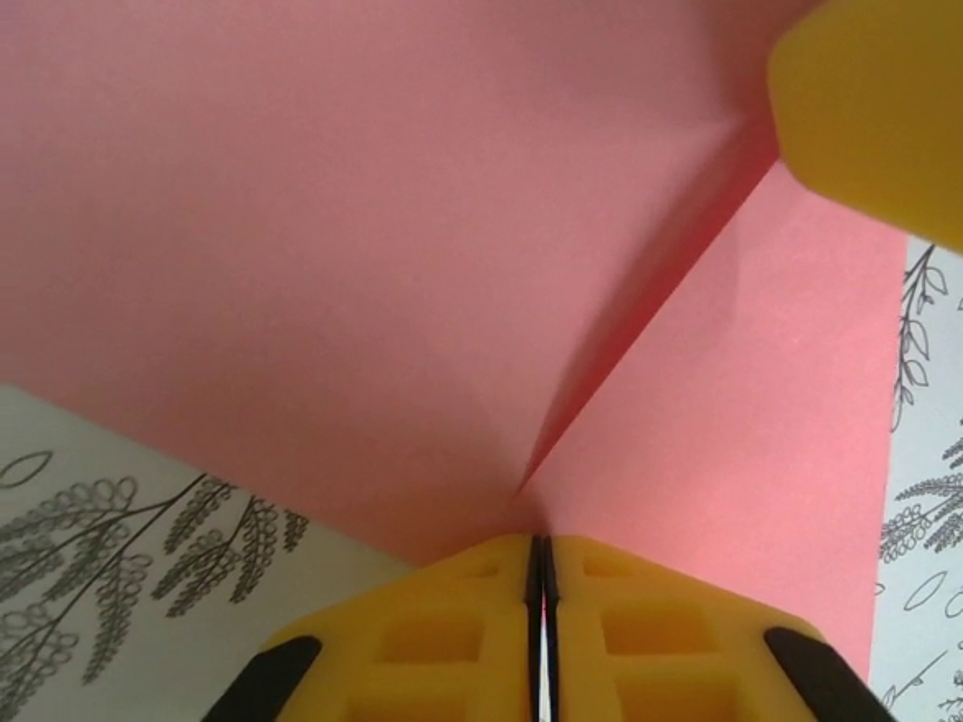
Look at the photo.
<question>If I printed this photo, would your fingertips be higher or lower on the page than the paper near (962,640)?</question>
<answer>higher</answer>
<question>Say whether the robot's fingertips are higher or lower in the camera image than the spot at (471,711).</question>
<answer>higher</answer>
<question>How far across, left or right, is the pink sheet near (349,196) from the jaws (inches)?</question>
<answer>left by 0.9 inches</answer>
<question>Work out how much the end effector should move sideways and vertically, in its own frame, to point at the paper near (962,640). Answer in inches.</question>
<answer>right by 3.5 inches and down by 1.8 inches</answer>
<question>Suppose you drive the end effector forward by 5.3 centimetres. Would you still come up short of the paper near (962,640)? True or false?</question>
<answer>false</answer>
